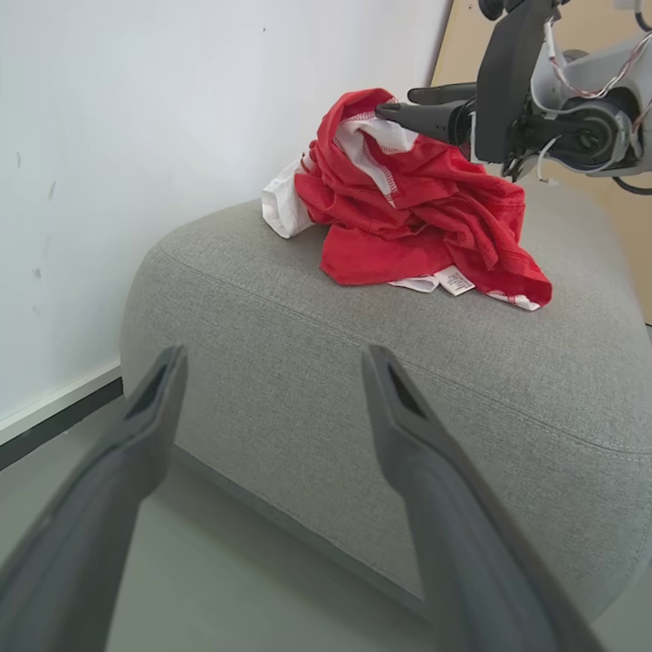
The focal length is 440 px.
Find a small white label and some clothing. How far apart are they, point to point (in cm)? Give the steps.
Small white label: at (449, 277), depth: about 42.0 cm
Clothing: at (421, 214), depth: about 39.8 cm
Offset in the image plane: about 6.4 cm
Depth offset = 42.0 - 39.8 = 2.2 cm
Total distance = sqrt(offset in the image plane^2 + depth offset^2) = sqrt(6.4^2 + 2.2^2) = 6.8 cm
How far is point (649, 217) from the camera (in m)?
1.255
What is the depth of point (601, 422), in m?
0.332
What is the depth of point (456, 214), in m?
0.395
